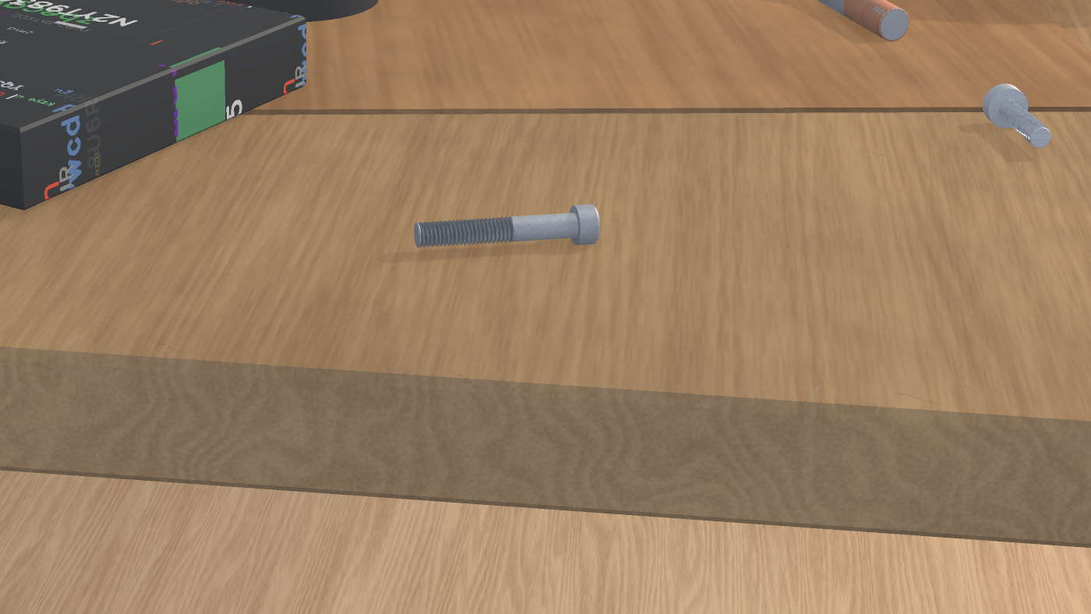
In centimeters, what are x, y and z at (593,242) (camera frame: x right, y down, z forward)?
(1.1, -1.5, 52.8)

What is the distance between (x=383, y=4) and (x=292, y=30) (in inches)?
3.82

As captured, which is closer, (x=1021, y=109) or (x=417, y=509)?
(x=1021, y=109)

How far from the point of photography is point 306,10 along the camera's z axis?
0.685m

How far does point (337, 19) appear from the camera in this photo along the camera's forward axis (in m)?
0.690

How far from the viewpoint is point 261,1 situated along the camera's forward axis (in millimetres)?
683

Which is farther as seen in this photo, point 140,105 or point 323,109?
point 323,109

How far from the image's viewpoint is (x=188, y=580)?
6.745 ft

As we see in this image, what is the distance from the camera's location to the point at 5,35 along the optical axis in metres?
0.591

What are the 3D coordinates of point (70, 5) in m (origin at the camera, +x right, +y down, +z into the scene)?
(-0.129, -0.082, 0.619)

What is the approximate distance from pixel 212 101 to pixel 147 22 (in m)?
0.035

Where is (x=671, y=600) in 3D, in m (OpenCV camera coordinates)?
(0.114, 0.266, 2.058)

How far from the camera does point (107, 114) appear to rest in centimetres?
55.1

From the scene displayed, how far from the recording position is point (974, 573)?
6.981ft

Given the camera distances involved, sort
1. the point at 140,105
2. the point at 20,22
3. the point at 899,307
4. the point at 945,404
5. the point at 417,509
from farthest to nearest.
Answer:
the point at 417,509
the point at 20,22
the point at 140,105
the point at 899,307
the point at 945,404

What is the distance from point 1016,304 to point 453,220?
129 millimetres

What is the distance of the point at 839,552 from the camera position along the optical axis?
2.153 m

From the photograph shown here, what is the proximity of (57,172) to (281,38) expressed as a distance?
9.5 cm

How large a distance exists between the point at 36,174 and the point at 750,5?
27.6 cm

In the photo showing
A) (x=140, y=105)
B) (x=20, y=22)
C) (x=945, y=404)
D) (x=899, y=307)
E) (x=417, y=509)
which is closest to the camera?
(x=945, y=404)

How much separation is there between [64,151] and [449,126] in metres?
0.112

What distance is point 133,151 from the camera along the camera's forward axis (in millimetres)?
563
